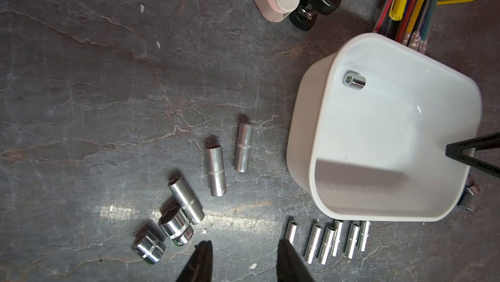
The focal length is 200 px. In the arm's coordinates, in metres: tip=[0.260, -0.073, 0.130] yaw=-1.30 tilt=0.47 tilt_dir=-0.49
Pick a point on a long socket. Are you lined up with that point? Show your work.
Long socket: at (214, 153)
Where the gripper would land: (207, 176)
Offset right in the image ≈ 0.006 m
Offset up in the image ≈ 0.023 m
Image right, in the arm's axes = (cos(yaw), sin(yaw)) = (cos(-1.30), sin(-1.30)) = (0.267, -0.964)
Image up, in the arm's axes = (-sin(yaw), cos(yaw)) = (0.964, 0.267)
Move = offset right * image right + offset up * image up = 0.006 * (0.267, -0.964) + 0.023 * (0.964, 0.267) = (0.024, 0.000) m
Goal = tip + move = (0.260, -0.073) + (0.024, 0.000) = (0.284, -0.073) m
Distance to move = sqrt(0.024^2 + 0.000^2) = 0.024 m
Lined up (within 0.02 m)? 0.024 >= 0.02, so no
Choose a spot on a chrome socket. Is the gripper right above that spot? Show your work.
Chrome socket: at (185, 197)
Where the gripper would land: (207, 176)
Offset right in the image ≈ -0.023 m
Offset up in the image ≈ -0.016 m
Image right, in the arm's axes = (cos(yaw), sin(yaw)) = (cos(-1.30), sin(-1.30)) = (0.267, -0.964)
Image up, in the arm's axes = (-sin(yaw), cos(yaw)) = (0.964, 0.267)
Move = offset right * image right + offset up * image up = -0.023 * (0.267, -0.964) + (-0.016) * (0.964, 0.267) = (-0.022, 0.018) m
Goal = tip + move = (0.260, -0.073) + (-0.022, 0.018) = (0.238, -0.055) m
Distance to move = sqrt((-0.022)^2 + 0.018^2) = 0.028 m
Lined up (within 0.02 m)? 0.028 >= 0.02, so no
